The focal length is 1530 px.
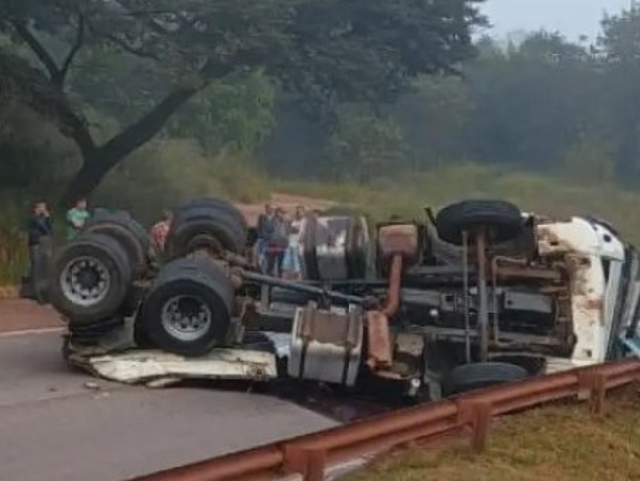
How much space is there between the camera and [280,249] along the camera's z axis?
47.6ft

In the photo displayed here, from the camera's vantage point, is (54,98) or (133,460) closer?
(133,460)

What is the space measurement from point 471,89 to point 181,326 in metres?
55.1

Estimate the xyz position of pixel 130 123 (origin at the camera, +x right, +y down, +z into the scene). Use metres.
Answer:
(-4.39, -2.70, 35.83)

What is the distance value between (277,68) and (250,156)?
18.1 metres

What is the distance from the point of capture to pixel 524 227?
13.5 meters

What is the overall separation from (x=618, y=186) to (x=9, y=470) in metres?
50.6

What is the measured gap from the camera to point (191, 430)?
1171 cm

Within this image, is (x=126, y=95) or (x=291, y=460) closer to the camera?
(x=291, y=460)

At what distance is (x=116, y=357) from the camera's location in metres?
13.9

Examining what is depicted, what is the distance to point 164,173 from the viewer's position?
119 ft

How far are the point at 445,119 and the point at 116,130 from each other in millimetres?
28847

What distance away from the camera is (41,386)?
540 inches

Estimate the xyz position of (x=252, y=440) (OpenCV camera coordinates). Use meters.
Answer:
(-0.51, 1.50, 11.50)

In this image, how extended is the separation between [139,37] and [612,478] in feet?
74.5

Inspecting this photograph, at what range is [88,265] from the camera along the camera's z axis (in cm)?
1386

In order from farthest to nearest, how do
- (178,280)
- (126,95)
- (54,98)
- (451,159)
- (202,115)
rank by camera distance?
(451,159), (202,115), (126,95), (54,98), (178,280)

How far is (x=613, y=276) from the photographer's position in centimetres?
1358

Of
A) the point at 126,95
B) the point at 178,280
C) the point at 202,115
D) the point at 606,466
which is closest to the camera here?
the point at 606,466

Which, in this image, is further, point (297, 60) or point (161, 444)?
point (297, 60)

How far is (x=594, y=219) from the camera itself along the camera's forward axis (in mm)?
14341

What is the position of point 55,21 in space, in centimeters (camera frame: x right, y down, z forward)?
(-517, -428, 3034)

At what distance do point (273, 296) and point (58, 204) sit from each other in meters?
17.4
